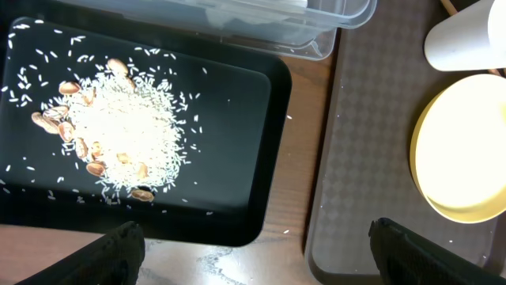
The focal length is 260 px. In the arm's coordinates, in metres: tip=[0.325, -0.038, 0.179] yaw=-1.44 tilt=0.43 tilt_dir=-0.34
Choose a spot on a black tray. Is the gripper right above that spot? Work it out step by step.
Black tray: pixel (243, 87)
Spot straight below the gripper: (218, 161)
Error right in the picture ≈ 0.025 m
Error up in the picture ≈ 0.078 m
Picture right, in the arm's axes = (cos(yaw), sin(yaw)) = (cos(-1.44), sin(-1.44)) = (0.130, -0.991)
Picture up, in the arm's axes = (-sin(yaw), cos(yaw)) = (0.991, 0.130)
Move = error right × picture right + error up × picture up = 0.025 × (0.130, -0.991) + 0.078 × (0.991, 0.130) = (0.081, -0.015) m
Goal = tip + move = (0.325, -0.038) + (0.081, -0.015) = (0.406, -0.053) m
Length of the move = √(0.081² + (-0.015)²) = 0.082 m
Lined up (within 0.02 m)? 0.082 ≥ 0.02, so no
